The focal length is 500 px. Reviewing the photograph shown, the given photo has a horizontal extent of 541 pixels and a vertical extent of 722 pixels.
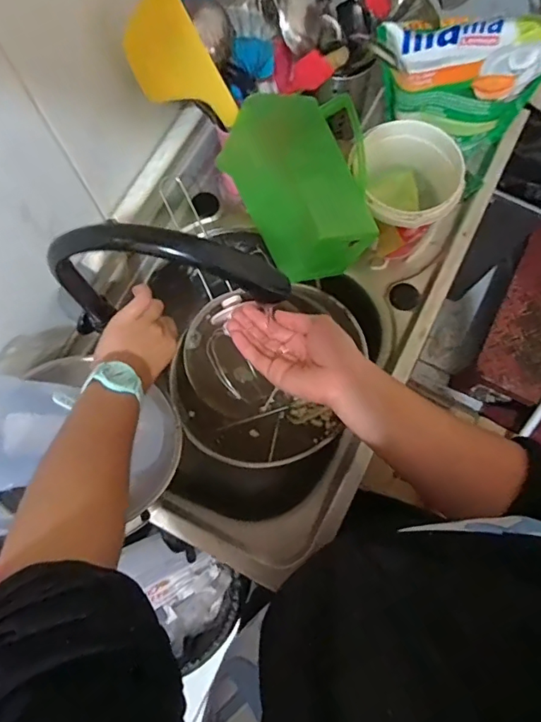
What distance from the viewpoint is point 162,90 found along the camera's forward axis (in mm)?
486

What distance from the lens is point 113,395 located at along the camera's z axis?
413mm

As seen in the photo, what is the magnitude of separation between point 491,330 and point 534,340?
3.78 inches

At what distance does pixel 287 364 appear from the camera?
45.6 centimetres

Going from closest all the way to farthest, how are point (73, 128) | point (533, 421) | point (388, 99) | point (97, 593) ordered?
point (97, 593)
point (73, 128)
point (388, 99)
point (533, 421)

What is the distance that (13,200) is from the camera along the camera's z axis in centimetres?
43.5

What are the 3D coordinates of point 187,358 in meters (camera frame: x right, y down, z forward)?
(-0.095, -0.003, 0.574)

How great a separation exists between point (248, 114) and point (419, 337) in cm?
32.8

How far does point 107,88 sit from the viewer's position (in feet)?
1.611

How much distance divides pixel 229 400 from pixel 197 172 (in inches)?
13.25

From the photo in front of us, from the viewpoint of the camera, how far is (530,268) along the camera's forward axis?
4.113 ft

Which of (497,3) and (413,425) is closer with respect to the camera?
(413,425)

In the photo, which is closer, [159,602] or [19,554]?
[19,554]

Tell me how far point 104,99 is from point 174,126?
12.0cm

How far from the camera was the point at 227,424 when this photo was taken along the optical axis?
0.556m

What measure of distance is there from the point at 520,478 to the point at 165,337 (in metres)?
0.337

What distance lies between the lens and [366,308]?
0.656 meters

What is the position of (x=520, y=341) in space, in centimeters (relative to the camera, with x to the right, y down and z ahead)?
(57.9, -4.5, 116.4)

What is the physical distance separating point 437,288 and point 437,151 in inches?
6.47

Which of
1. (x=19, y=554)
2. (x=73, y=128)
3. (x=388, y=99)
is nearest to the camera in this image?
(x=19, y=554)

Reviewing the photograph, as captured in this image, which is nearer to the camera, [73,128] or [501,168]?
[73,128]

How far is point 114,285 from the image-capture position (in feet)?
2.124

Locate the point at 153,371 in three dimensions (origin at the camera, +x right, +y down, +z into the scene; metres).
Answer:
(-0.113, 0.011, 0.487)
